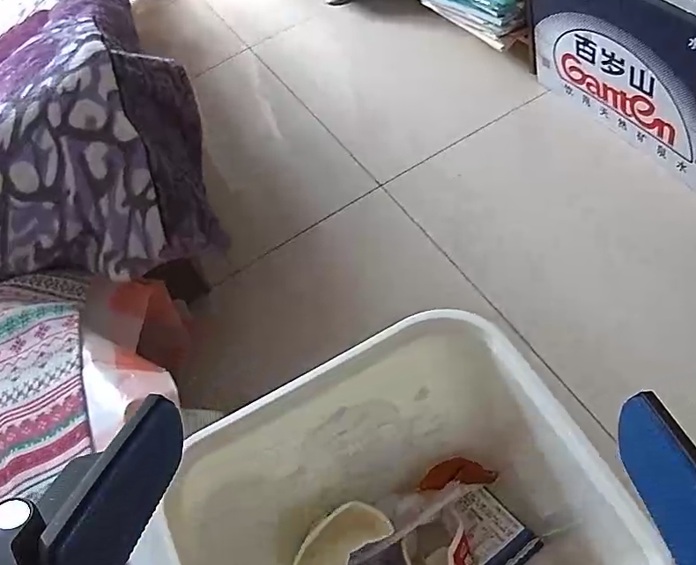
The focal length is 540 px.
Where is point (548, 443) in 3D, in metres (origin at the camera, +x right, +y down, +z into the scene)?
(0.111, 0.092, 0.282)

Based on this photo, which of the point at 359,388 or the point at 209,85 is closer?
the point at 359,388

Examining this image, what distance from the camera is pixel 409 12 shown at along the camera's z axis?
1.03m

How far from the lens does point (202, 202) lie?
56.2cm

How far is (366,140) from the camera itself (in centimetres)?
83.0

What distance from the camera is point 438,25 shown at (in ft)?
3.20

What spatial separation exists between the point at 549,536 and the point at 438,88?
0.71 metres

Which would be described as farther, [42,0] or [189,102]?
[42,0]

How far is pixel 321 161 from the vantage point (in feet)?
2.72

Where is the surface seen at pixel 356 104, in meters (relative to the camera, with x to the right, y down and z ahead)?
(0.011, -0.303, 0.892)

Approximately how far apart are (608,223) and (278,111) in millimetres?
603

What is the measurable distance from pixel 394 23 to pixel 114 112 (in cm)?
72.1

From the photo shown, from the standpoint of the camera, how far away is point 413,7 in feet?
3.42

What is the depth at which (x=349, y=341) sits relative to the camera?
2.092ft

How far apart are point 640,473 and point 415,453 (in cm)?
35.5

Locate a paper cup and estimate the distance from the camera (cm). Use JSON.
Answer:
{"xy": [336, 542], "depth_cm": 40.1}

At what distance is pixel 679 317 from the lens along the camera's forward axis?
1.741 ft

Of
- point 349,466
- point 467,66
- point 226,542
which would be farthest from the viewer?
point 467,66
